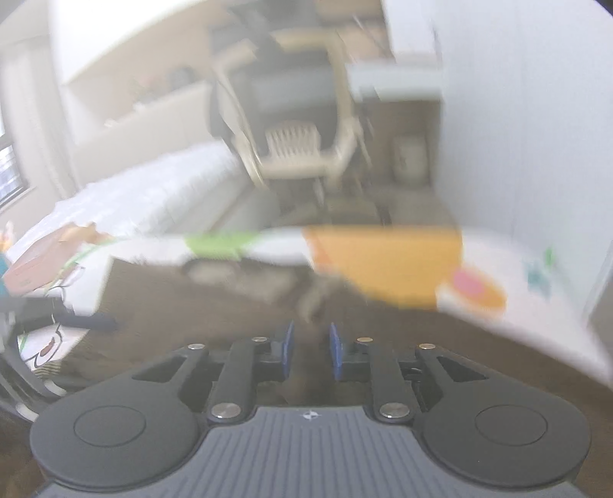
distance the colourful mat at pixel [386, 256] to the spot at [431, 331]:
12 centimetres.
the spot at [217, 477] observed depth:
4 centimetres.
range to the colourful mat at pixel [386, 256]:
28 centimetres.
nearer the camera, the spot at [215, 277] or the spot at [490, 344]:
The spot at [490, 344].
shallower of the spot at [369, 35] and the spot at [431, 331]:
The spot at [431, 331].
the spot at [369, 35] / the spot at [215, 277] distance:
181 centimetres.
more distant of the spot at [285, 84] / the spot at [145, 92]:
The spot at [145, 92].
